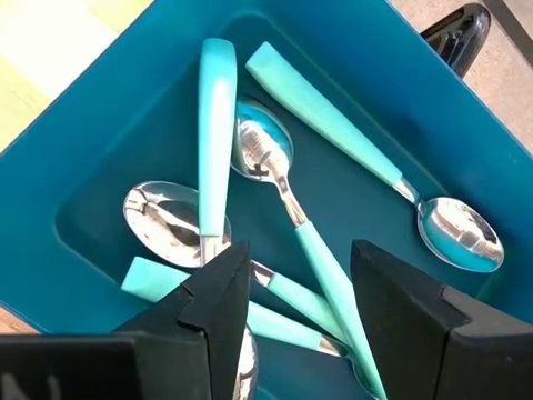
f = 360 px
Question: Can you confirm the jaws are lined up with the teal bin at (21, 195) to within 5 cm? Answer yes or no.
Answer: no

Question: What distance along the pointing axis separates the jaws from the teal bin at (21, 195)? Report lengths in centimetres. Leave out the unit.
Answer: 4.4

